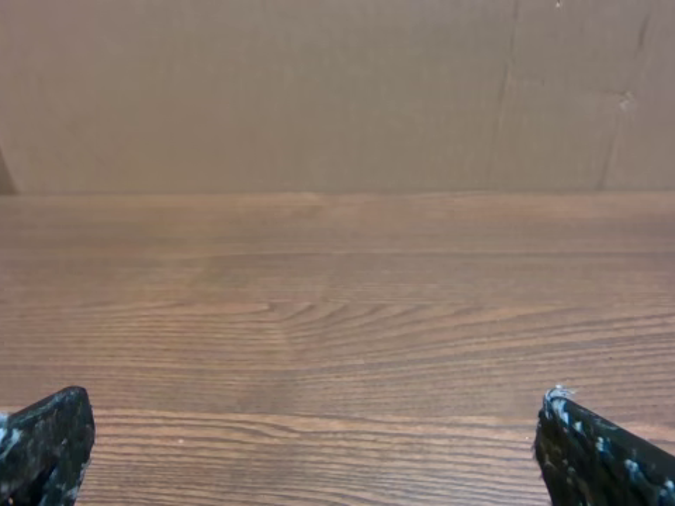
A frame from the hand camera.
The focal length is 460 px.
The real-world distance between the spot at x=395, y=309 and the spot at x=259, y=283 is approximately 13 cm.
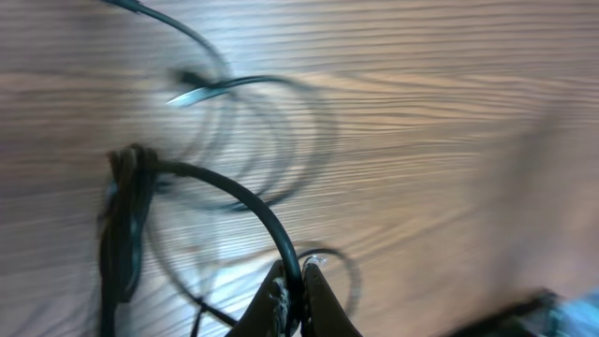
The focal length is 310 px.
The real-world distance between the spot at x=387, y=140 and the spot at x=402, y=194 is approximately 7 cm.
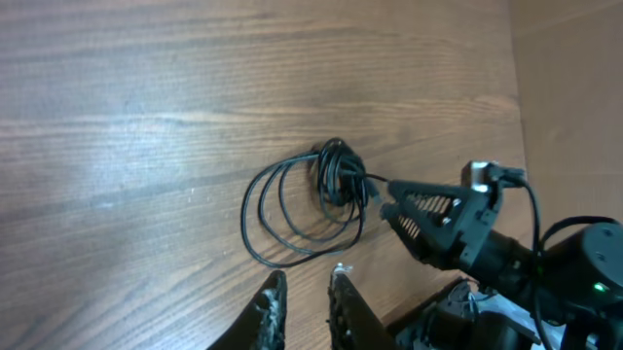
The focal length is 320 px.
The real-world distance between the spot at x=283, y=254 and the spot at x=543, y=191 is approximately 82 cm.
